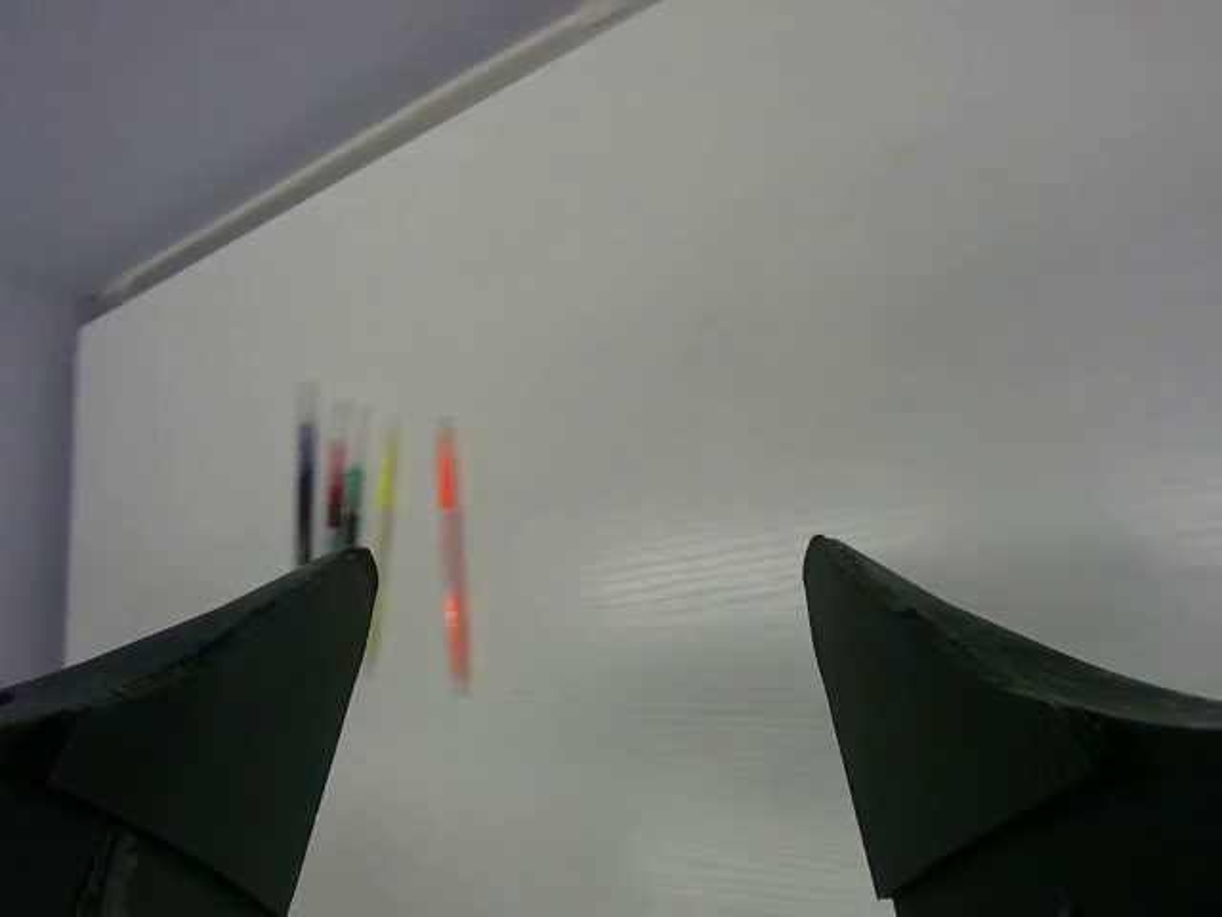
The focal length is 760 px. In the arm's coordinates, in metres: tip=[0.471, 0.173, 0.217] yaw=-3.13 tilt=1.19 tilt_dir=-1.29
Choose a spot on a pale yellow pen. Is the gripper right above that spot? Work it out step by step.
Pale yellow pen: pixel (388, 467)
Spot straight below the gripper: (865, 596)
Error right in the picture ≈ -0.272 m
Error up in the picture ≈ 0.087 m
Picture right, in the arm's axes = (cos(yaw), sin(yaw)) = (cos(-3.13), sin(-3.13)) = (-1.000, -0.012)
Picture up, in the arm's axes = (-sin(yaw), cos(yaw)) = (0.012, -1.000)
Move = error right · picture right + error up · picture up = -0.272 · (-1.000, -0.012) + 0.087 · (0.012, -1.000) = (0.273, -0.084) m
Goal = tip + move = (0.471, 0.173) + (0.273, -0.084) = (0.744, 0.089) m
Length of the move = √(0.273² + (-0.084)²) = 0.286 m
Lined up (within 0.02 m)? 0.286 ≥ 0.02, so no
